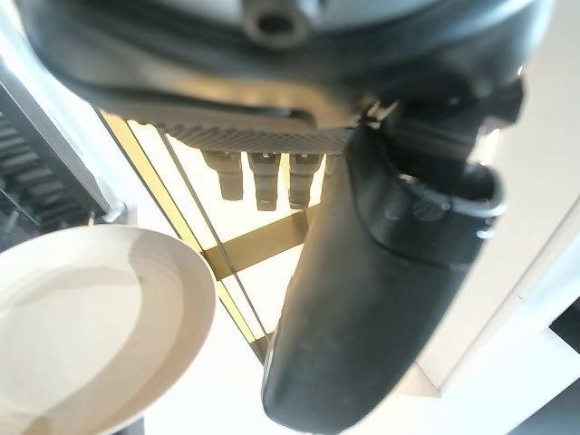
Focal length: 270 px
[INFO] the surface at x=245, y=25 depth estimate (inches): 1.7
[INFO] the surface at x=460, y=113 depth from viewpoint (inches): 2.1
[INFO] distance camera to the surface at x=112, y=292 (inches): 9.8
[INFO] range to the surface at x=71, y=243 (inches): 10.1
[INFO] camera-to-surface at x=143, y=208 distance (inches): 16.6
[INFO] depth reading for the surface at x=285, y=361 (inches): 3.0
[INFO] the surface at x=316, y=148 distance to camera (inches): 2.9
[INFO] true distance the surface at x=460, y=113 to the surface at x=245, y=25 (inches): 1.6
